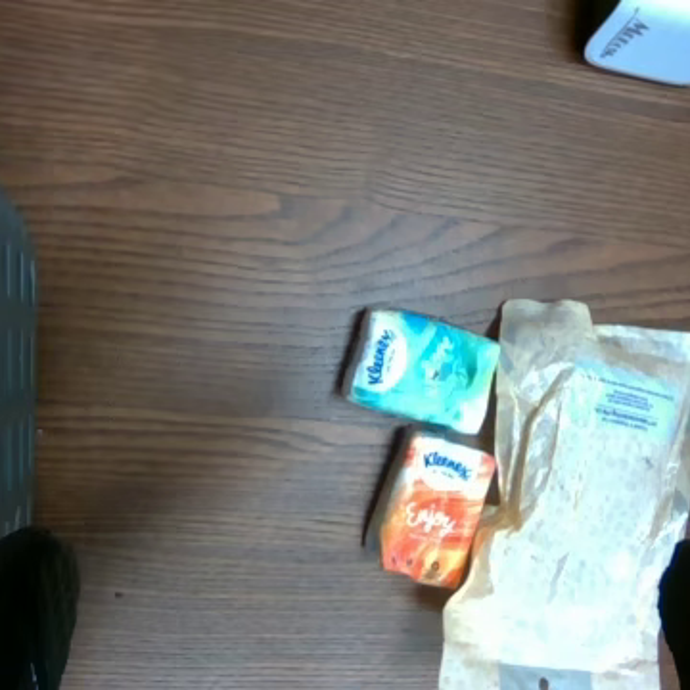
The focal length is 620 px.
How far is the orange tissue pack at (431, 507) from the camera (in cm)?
33.0
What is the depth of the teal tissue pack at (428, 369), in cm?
33.9
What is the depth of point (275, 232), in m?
0.340
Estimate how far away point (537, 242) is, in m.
0.372
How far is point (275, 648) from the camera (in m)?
0.342
